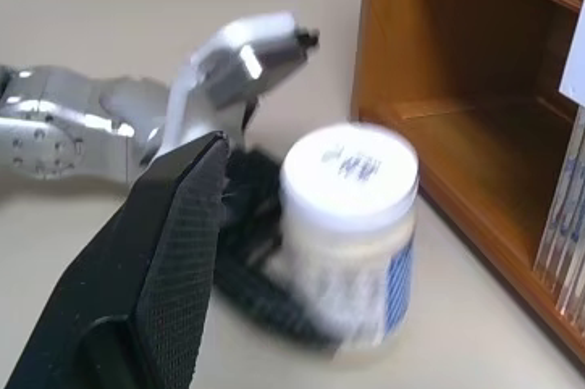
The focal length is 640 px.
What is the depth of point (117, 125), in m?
0.33
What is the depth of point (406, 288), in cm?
30.0
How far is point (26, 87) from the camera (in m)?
0.34
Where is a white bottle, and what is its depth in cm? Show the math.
Location: (348, 173)
Edge pixels: (283, 237), (412, 237)
Apparent span = 412 - 283 = 129 px
Actual span ≈ 5.7 cm
Depth = focal length × actual span / apparent span = 640 × 5.7 / 129 = 28.3 cm
